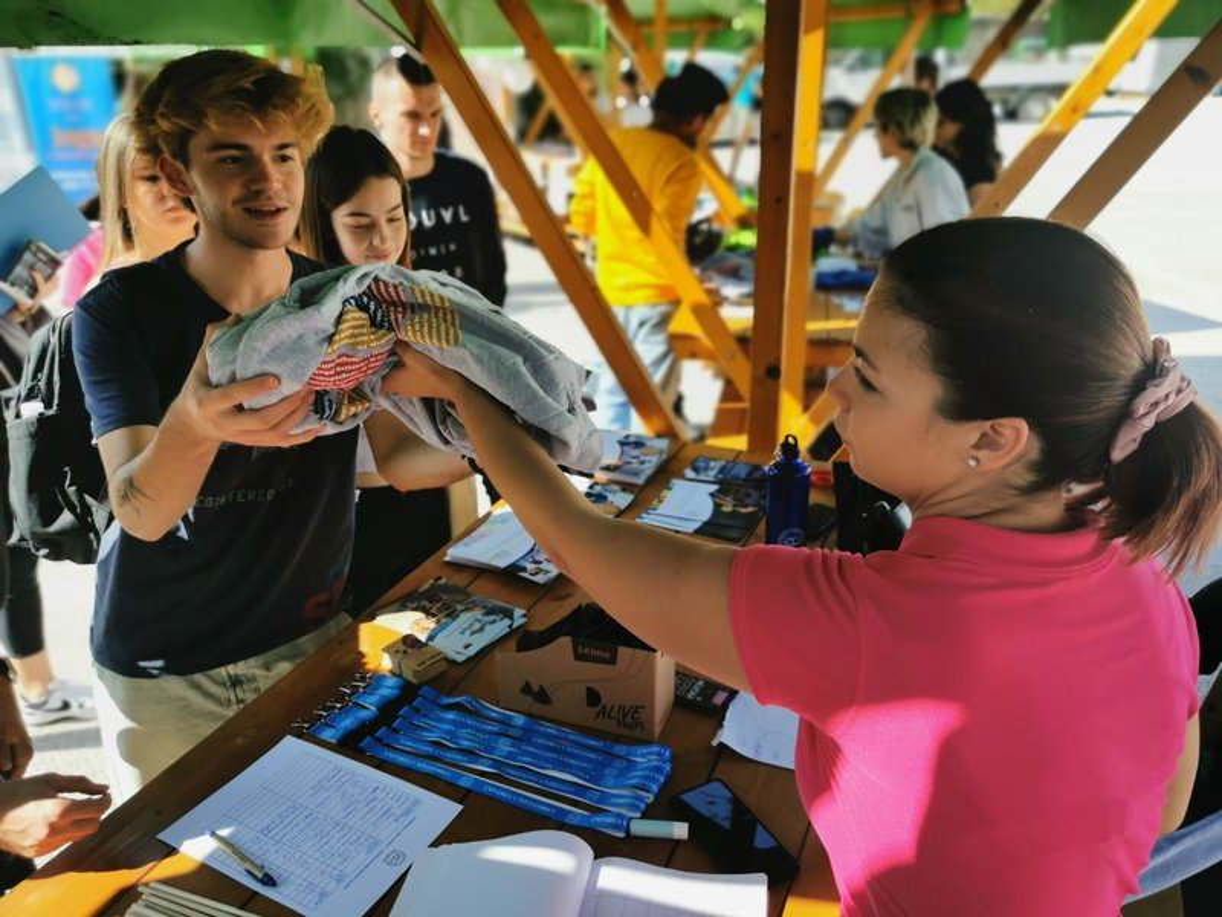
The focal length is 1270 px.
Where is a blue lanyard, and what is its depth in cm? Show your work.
Location: (501, 792)
Edges: (361, 746), (627, 832)
Size in the image = √((627 - 361)² + (832 - 746)²) = 280 px
Actual size ≈ 34.0 cm
Depth = focal length × actual size / size in the image = 1270 × 34.0 / 280 = 154.2 cm
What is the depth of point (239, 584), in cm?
180.7
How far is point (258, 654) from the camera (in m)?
1.850
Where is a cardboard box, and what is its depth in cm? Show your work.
Location: (590, 685)
Edges: (497, 671), (674, 696)
Size in the image = √((674 - 497)² + (696 - 671)²) = 179 px
Actual size ≈ 23.4 cm
Depth = focal length × actual size / size in the image = 1270 × 23.4 / 179 = 166.0 cm
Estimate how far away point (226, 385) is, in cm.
141.3
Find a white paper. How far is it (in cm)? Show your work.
Location: (759, 731)
Edges: (726, 714), (793, 748)
Size in the image = √((793 - 726)² + (748 - 714)²) = 75 px
Actual size ≈ 9.9 cm
Depth = focal length × actual size / size in the image = 1270 × 9.9 / 75 = 167.6 cm
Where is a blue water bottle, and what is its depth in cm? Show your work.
Location: (788, 495)
Edges: (785, 543), (792, 434)
Size in the image = √((792 - 785)² + (543 - 434)²) = 109 px
Actual size ≈ 18.0 cm
Depth = focal length × actual size / size in the image = 1270 × 18.0 / 109 = 209.7 cm
